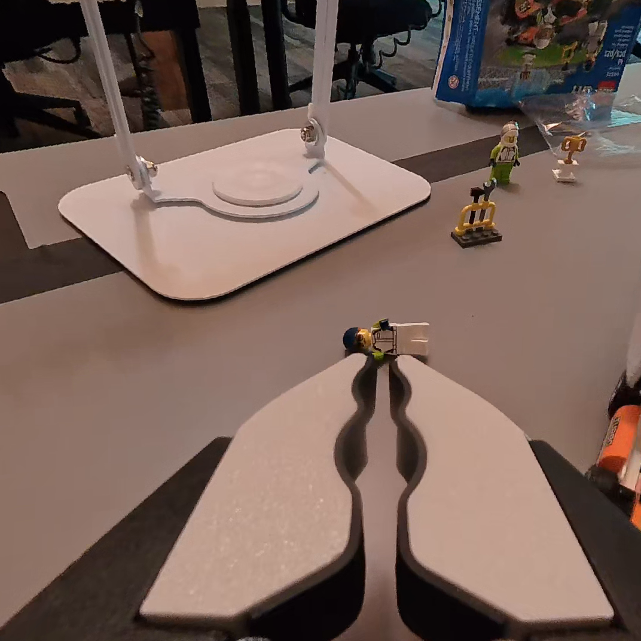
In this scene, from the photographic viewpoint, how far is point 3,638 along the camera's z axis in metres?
0.140

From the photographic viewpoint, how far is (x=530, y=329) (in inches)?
10.21

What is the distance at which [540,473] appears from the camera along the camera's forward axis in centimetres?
7.9

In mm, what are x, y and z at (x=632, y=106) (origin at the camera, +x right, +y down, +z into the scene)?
(317, -206, 481)

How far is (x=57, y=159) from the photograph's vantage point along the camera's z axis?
0.428 m

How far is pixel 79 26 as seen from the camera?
1.473 metres

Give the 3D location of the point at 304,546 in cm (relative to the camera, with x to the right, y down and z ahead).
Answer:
(-0.2, 3.5, 6.9)

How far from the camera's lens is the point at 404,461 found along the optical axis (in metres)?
0.098

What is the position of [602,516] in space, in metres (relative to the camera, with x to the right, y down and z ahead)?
(0.046, 0.032, 0.069)

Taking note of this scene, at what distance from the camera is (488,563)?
0.063 meters

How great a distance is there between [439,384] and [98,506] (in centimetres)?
14.7

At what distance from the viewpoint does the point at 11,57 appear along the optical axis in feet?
6.420

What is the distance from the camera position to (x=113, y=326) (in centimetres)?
27.1
